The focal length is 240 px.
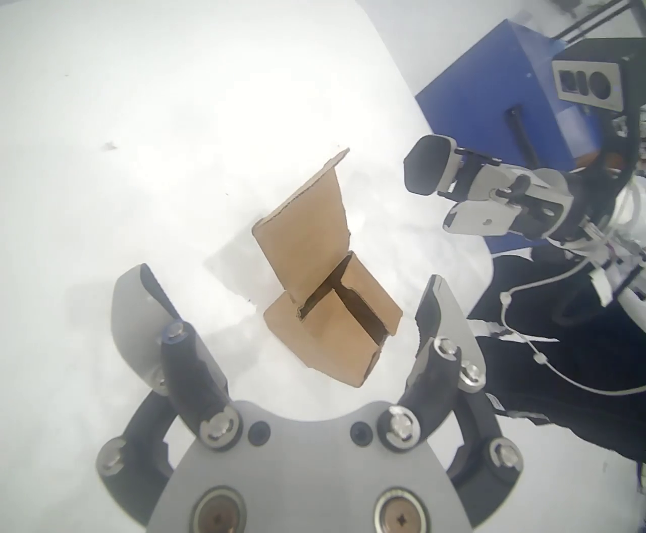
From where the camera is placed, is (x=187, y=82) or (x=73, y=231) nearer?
(x=73, y=231)

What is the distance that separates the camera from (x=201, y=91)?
0.252m

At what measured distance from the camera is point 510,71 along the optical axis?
1.229 ft

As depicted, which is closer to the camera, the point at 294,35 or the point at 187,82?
the point at 187,82

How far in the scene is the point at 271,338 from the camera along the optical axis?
0.246m

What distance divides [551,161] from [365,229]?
0.377 meters

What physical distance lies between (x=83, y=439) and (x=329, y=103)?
1.460 ft

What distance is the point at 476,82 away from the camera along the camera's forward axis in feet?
1.363

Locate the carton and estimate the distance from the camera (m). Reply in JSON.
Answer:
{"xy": [333, 313], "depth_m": 0.187}

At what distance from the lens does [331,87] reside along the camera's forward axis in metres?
0.340

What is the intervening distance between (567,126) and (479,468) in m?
0.617

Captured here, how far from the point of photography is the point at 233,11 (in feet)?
0.928

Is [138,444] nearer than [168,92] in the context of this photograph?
Yes

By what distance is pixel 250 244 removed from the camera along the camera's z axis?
252 mm

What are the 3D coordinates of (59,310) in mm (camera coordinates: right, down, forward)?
(-198, 34, 175)

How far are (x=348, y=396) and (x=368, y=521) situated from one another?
0.252 m

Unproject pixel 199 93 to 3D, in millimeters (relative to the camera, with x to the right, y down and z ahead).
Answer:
(-124, -187, 251)

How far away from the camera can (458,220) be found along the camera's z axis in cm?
15.4
